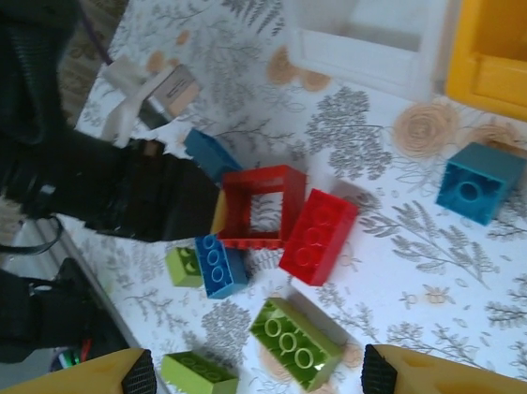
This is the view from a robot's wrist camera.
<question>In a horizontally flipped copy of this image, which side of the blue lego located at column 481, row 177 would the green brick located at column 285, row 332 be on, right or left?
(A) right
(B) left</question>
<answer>(A)</answer>
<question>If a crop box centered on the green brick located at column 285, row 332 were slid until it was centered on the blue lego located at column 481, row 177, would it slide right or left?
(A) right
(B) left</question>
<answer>(A)</answer>
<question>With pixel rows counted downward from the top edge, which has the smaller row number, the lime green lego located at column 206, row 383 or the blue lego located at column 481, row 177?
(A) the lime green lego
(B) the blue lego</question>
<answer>(B)</answer>
